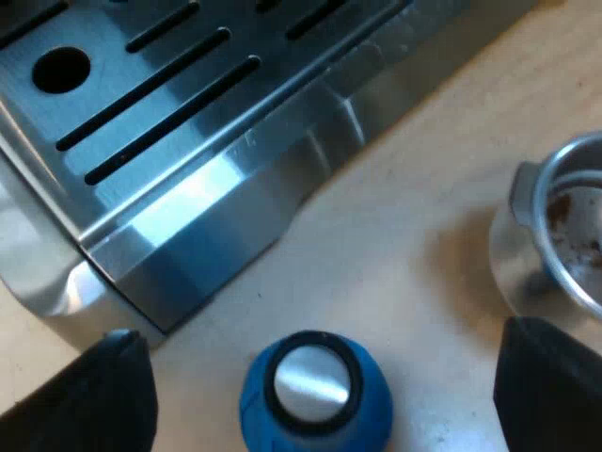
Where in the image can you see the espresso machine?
[188,123]

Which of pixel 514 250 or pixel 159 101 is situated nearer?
pixel 514 250

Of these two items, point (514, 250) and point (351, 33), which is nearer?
point (514, 250)

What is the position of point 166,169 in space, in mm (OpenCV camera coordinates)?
(-42, -21, 171)

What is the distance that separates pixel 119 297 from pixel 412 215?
0.379 feet

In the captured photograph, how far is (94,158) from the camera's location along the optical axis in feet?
0.565

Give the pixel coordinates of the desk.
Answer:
(404, 235)

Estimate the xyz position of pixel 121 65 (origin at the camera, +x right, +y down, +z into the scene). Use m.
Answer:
(-0.060, -0.057, 0.186)

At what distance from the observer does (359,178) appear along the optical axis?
0.232m

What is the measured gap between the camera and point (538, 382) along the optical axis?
0.333 feet

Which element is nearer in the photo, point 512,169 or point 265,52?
point 265,52

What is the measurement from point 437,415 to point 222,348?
0.079m

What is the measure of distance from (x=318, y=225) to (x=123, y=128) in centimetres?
8.2

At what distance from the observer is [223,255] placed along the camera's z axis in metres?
0.188

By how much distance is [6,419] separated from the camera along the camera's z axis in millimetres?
83

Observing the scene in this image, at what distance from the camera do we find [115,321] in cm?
17.2

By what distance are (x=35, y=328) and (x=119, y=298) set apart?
6.5cm

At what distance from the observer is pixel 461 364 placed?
0.664 ft

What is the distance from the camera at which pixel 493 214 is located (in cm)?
22.4
